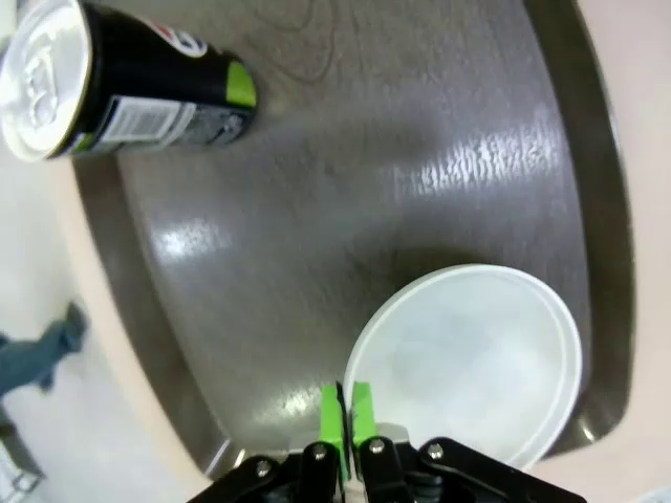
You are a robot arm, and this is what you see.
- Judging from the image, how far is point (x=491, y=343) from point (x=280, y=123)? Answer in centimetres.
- Roughly 14.4 cm
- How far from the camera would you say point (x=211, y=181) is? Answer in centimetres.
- Roughly 18.4 cm
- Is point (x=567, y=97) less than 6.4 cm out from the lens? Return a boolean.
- False
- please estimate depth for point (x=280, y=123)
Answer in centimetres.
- Roughly 17.3 cm
